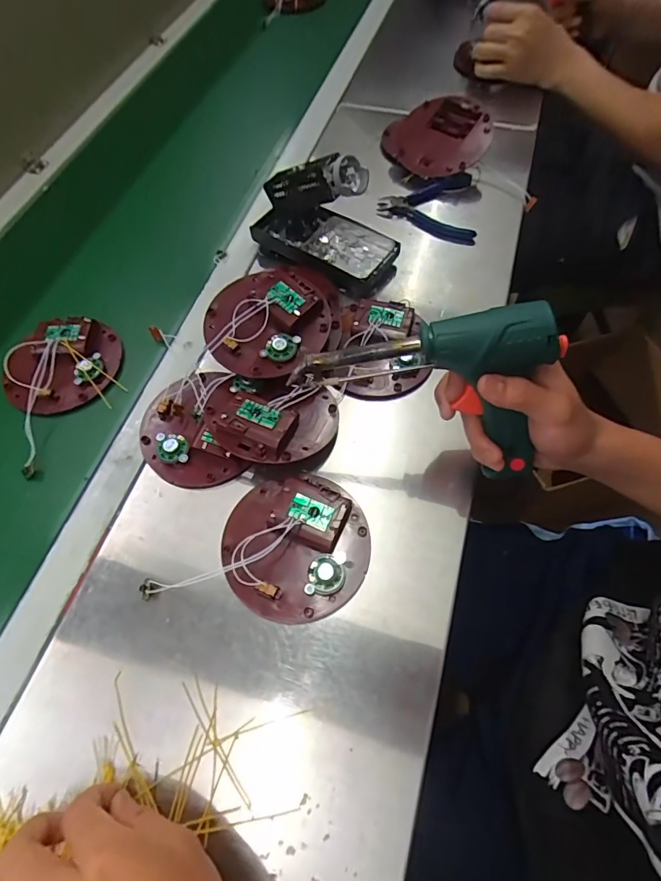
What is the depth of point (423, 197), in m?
0.568
